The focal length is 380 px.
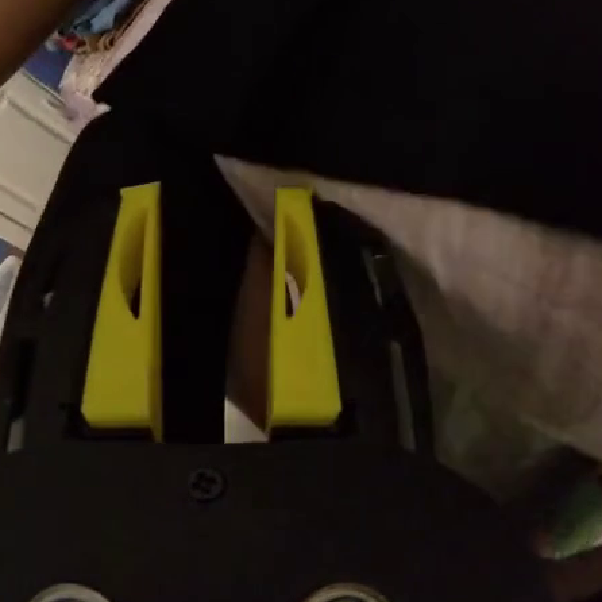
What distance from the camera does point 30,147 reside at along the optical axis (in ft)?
4.077

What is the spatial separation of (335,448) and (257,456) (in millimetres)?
12

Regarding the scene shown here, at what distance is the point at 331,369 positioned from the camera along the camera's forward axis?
0.076m

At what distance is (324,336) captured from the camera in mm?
81

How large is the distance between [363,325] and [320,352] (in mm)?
12

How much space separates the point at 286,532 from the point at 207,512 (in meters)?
0.011

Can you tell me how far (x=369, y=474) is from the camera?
2.24 inches

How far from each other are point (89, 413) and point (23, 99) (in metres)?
1.695

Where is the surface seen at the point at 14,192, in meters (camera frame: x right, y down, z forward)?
(-1.251, -0.414, 1.306)

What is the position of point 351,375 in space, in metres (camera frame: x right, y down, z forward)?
(0.010, 0.015, 0.076)

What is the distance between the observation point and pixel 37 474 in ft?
0.154

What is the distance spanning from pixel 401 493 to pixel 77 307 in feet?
0.232

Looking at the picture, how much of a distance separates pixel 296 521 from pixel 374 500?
12mm

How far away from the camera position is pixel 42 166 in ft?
4.356

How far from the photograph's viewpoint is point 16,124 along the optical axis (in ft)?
3.766

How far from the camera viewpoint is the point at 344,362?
0.078m

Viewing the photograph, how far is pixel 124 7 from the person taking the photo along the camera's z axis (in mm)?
540

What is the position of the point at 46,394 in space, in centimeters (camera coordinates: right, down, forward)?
(-4.6, 2.0, 6.1)
